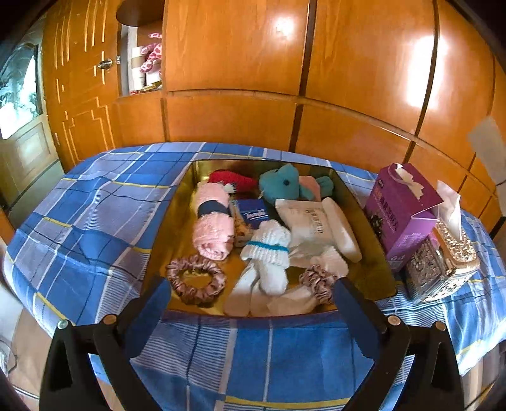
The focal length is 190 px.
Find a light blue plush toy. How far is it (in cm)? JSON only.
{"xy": [280, 183], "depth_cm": 30.2}
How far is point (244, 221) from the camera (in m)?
0.262
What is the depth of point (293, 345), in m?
0.171
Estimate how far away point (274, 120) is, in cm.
47.4
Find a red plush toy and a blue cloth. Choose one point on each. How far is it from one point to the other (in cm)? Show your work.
Red plush toy: at (236, 183), depth ≈ 33.4 cm
Blue cloth: at (116, 203), depth ≈ 31.3 cm
Difference in the image plane ≈ 24.0 cm
Depth difference = 33.4 − 31.3 = 2.1 cm
Straight-line distance = √(difference in the image plane² + depth difference²) = √(24.0² + 2.1²) = 24.1 cm
